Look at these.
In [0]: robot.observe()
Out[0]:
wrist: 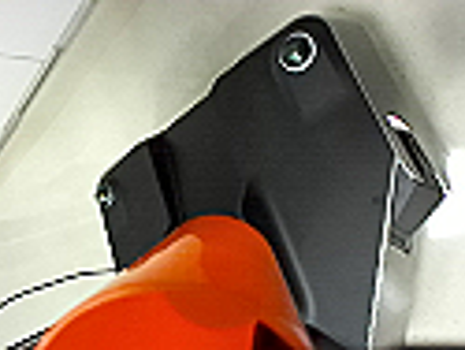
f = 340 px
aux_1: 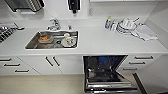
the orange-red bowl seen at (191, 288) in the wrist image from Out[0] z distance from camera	0.187 metres
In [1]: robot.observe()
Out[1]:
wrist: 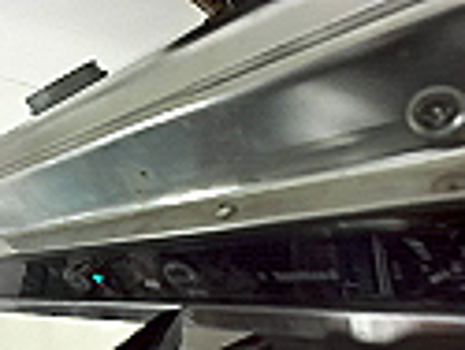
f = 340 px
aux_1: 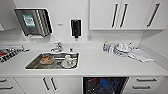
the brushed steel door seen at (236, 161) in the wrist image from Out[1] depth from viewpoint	0.142 metres
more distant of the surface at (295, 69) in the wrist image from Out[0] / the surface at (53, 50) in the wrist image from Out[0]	The surface at (53, 50) in the wrist image from Out[0]
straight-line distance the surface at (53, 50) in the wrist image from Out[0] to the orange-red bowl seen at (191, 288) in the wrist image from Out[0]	1.328 metres
